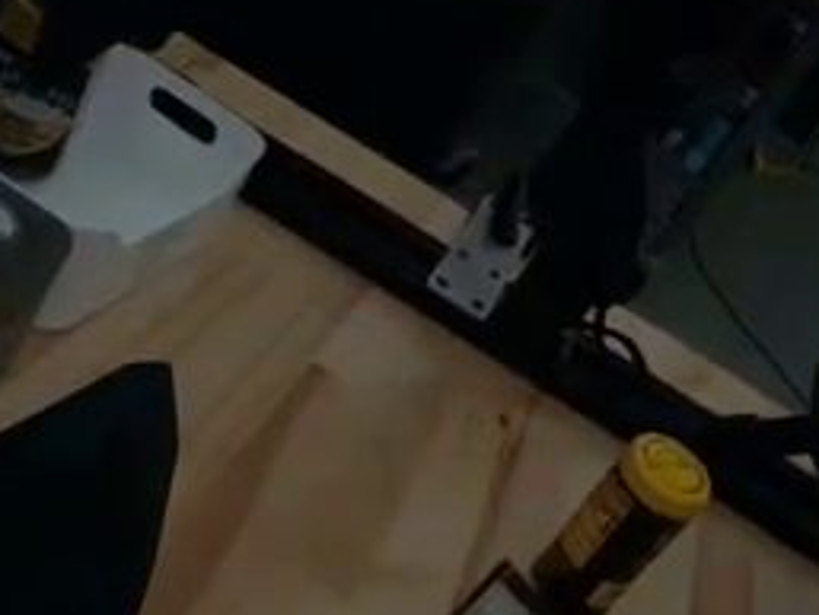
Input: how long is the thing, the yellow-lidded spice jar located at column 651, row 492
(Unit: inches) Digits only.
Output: 4.6
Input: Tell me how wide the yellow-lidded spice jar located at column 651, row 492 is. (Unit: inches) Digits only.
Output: 1.7
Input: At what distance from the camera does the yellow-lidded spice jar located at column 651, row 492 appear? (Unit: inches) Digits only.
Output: 20.8
